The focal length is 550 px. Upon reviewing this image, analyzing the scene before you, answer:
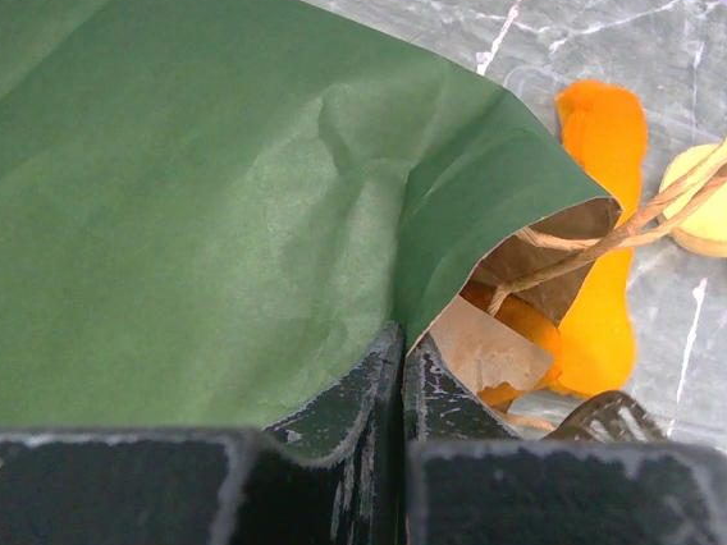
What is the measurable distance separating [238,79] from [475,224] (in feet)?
0.51

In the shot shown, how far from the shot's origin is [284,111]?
23.8 cm

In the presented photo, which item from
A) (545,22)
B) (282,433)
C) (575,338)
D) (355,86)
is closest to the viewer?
(282,433)

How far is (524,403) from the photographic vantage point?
1.121 ft

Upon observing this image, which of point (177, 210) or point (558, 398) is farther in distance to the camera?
point (558, 398)

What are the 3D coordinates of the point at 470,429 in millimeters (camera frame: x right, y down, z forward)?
(16, 23, 81)

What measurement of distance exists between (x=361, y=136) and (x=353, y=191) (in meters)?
0.02

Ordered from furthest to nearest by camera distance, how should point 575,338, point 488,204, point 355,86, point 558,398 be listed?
point 558,398 > point 575,338 > point 355,86 > point 488,204

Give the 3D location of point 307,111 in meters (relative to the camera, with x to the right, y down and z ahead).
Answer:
(-0.022, -0.067, 0.233)

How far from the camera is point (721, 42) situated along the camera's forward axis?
1.507 feet

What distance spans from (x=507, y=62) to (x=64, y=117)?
293 mm

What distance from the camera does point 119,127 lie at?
0.26 metres

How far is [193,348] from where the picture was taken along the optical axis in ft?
0.78

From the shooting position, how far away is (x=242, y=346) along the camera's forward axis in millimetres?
235

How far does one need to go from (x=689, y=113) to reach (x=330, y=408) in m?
0.47

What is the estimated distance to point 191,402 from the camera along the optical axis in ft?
0.77

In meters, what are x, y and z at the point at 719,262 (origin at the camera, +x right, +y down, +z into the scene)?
(0.279, -0.008, 0.401)

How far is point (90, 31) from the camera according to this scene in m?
0.28

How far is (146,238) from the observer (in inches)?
9.65

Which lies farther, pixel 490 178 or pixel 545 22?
pixel 545 22

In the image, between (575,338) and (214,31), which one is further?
(575,338)

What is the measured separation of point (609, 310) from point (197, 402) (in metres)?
0.24

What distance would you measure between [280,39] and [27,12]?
0.418ft
